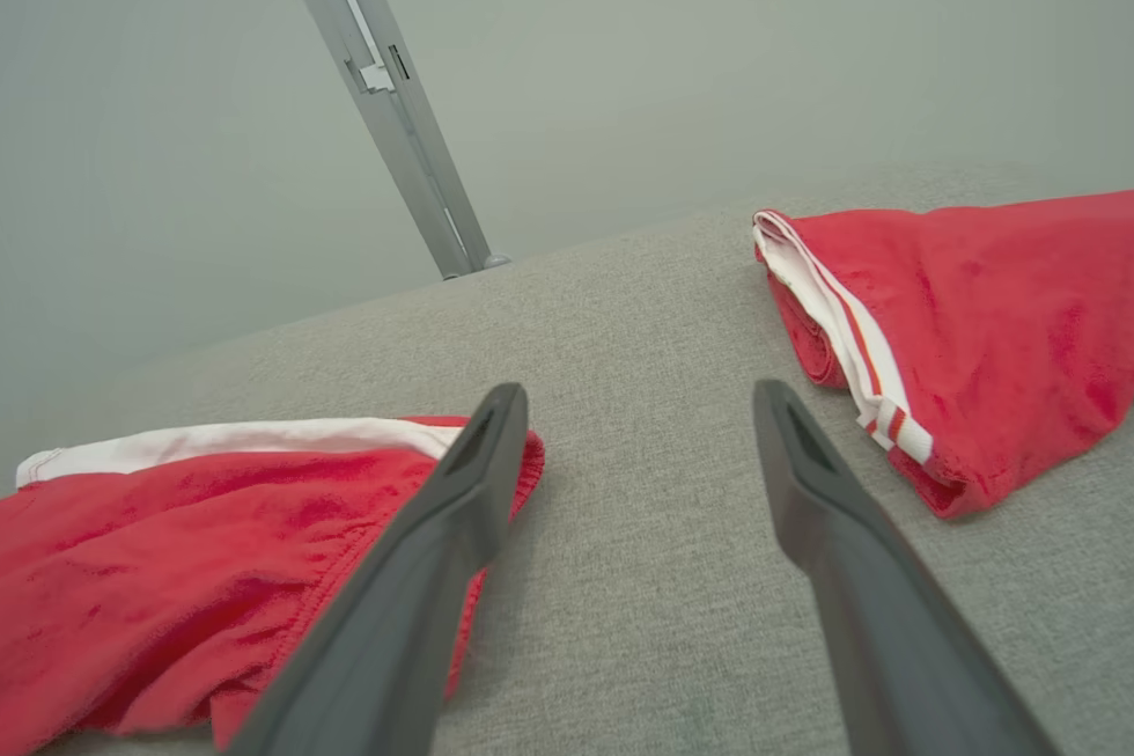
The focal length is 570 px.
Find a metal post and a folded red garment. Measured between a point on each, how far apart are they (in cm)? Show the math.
Metal post: pixel (388, 100), depth ≈ 59.3 cm
Folded red garment: pixel (1036, 308), depth ≈ 22.7 cm
Offset across the image ≈ 48.7 cm
Depth offset = 59.3 − 22.7 = 36.6 cm
Straight-line distance = √(offset across the image² + depth offset²) = √(48.7² + 36.6²) = 60.9 cm
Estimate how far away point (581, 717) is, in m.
0.170
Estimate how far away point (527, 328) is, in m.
0.332
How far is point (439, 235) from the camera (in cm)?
69.2
